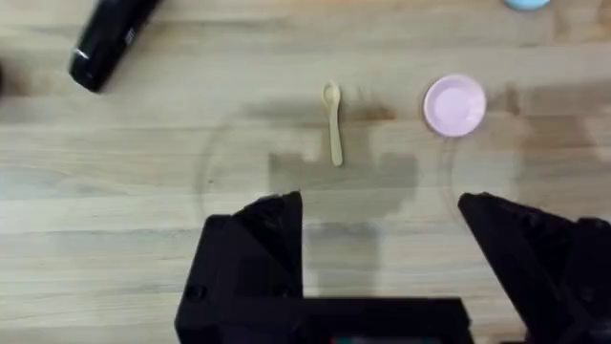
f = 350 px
Width-wise, the pink plate near (454, 99) comes in at eight centimetres.
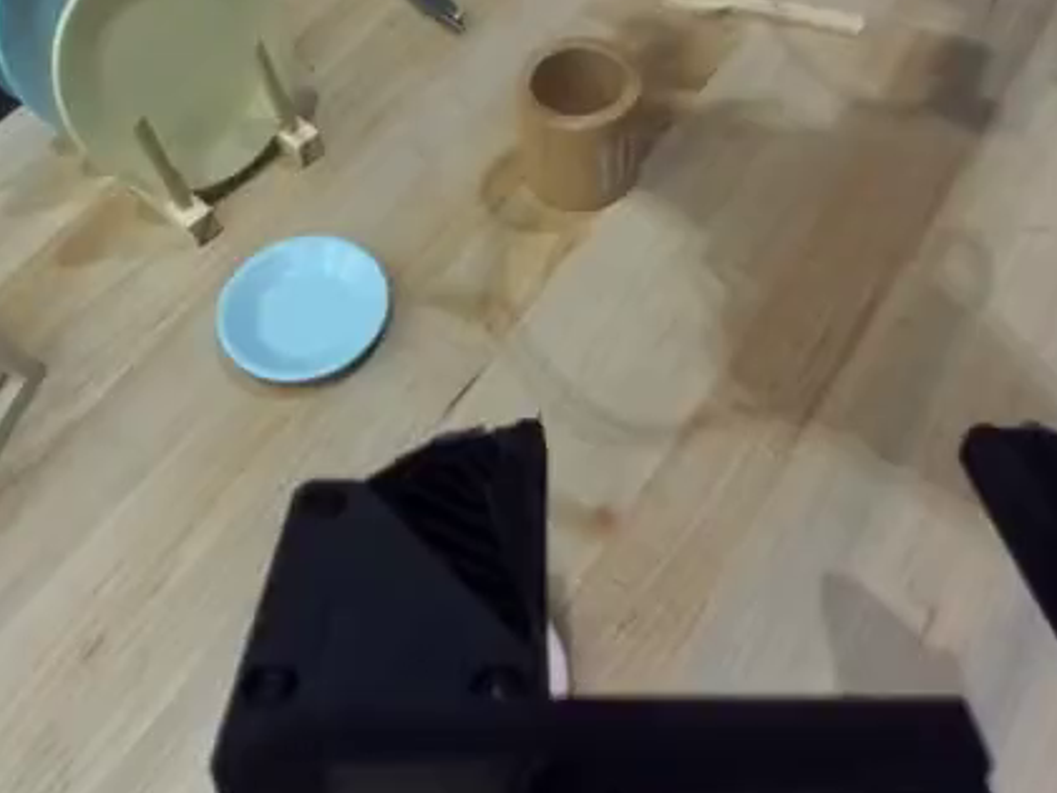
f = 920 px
Width-wise, the blue plate near (300, 318) comes in at eight centimetres.
